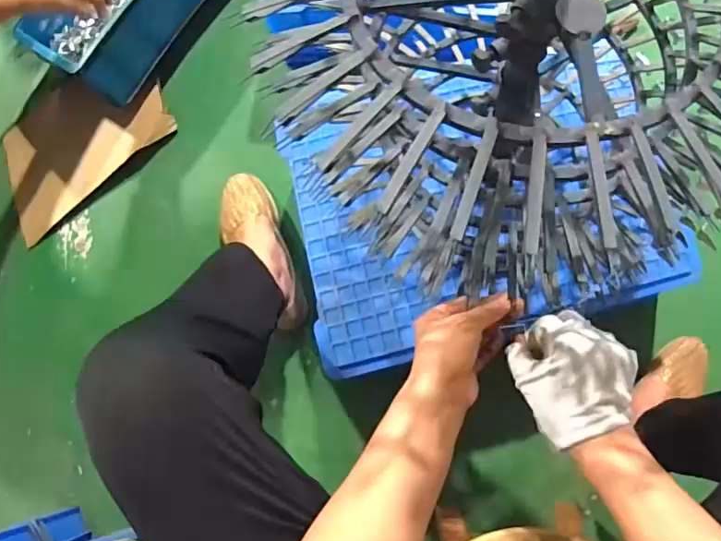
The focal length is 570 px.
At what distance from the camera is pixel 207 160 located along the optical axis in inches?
35.25

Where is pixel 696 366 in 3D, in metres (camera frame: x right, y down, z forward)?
(0.456, 0.133, 0.676)

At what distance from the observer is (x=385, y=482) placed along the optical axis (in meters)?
0.378

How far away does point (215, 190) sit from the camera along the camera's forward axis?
0.864 meters

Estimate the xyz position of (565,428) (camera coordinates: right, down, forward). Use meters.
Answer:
(0.160, 0.127, 0.420)

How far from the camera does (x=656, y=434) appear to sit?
1.791ft

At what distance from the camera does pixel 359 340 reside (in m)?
0.644

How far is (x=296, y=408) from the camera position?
2.591 feet

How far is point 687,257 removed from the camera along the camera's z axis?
0.583 m

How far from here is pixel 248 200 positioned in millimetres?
819

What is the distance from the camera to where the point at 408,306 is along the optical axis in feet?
2.103
